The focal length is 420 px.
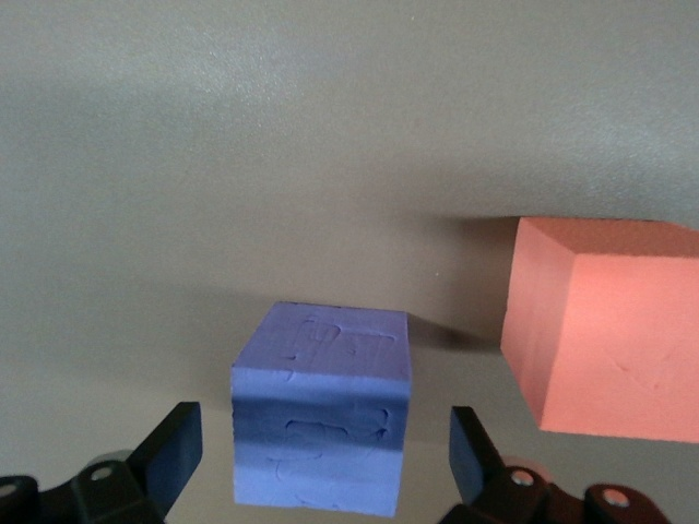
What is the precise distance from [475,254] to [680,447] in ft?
0.46

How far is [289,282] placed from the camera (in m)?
0.20

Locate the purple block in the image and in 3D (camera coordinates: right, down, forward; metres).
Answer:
(323, 407), at (-0.010, 0.048, 0.145)

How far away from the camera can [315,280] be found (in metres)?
0.20

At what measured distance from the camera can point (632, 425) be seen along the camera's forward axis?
0.14m

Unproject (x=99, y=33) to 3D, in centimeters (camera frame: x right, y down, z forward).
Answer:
(-10.5, -9.7, 17.4)

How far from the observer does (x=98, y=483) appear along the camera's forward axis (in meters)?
0.10

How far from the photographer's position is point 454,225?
7.17 inches

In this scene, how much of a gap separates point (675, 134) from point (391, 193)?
0.369ft

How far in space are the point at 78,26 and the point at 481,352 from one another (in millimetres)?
224

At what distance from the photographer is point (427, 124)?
172mm

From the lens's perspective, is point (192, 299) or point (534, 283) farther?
point (192, 299)

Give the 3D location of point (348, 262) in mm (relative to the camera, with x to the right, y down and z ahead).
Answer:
(-2, -2, 192)

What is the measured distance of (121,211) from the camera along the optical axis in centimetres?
19.5

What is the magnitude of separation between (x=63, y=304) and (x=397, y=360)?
0.17 meters

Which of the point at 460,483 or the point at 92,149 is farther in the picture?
the point at 92,149

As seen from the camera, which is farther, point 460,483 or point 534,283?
point 534,283

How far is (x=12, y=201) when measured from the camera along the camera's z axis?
19.9 centimetres
